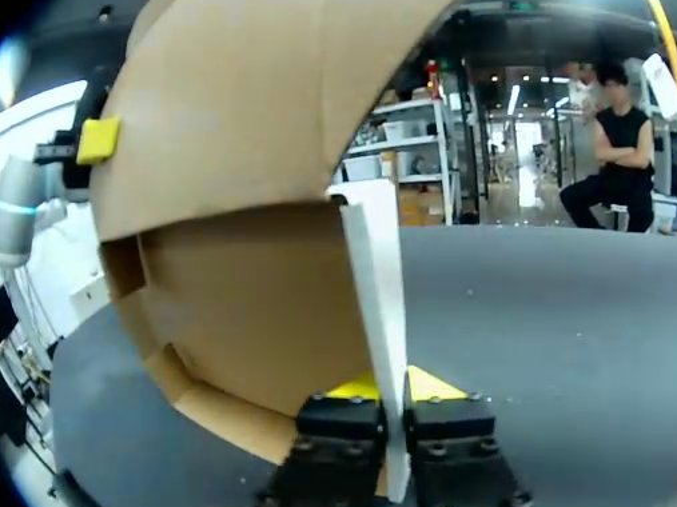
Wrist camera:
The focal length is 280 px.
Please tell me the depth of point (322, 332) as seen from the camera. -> The distance from the camera to point (322, 332) is 0.116 meters.
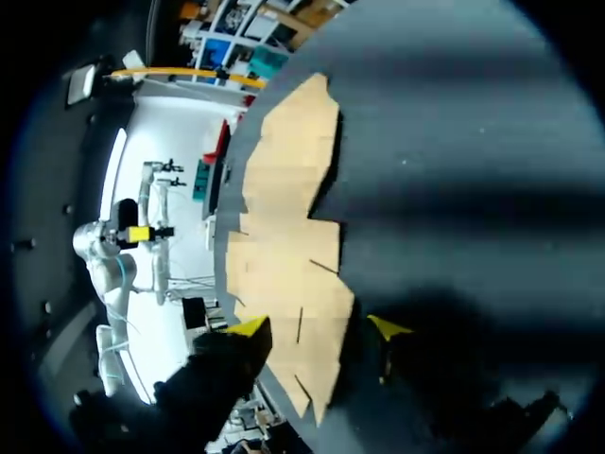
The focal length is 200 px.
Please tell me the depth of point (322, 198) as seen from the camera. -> The distance from the camera to point (322, 198) is 0.169 meters.
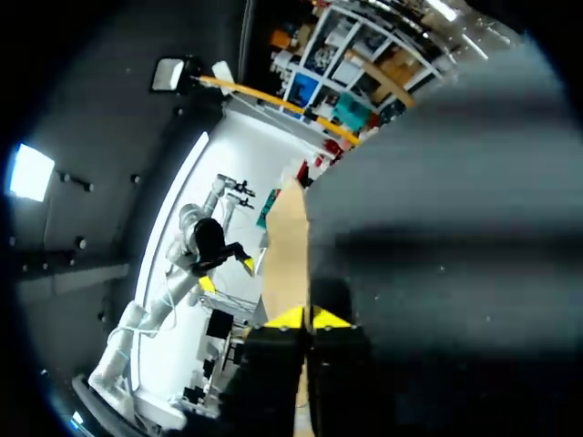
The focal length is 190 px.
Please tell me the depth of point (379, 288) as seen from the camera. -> The distance from the camera to point (379, 288) is 0.181 meters.
